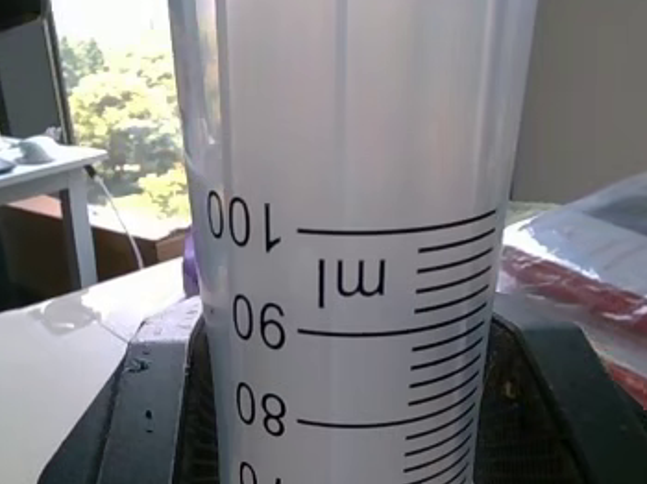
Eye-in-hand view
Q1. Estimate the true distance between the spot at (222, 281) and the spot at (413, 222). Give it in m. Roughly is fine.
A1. Approx. 0.02 metres.

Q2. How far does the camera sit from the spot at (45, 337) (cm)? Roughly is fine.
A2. Approx. 50 centimetres.

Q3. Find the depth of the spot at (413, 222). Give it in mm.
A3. Approx. 67 millimetres.

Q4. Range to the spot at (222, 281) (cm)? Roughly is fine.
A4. Approx. 7 centimetres.

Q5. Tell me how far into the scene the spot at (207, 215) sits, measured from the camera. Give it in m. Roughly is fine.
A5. Approx. 0.07 metres.

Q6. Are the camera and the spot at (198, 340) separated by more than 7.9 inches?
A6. No.

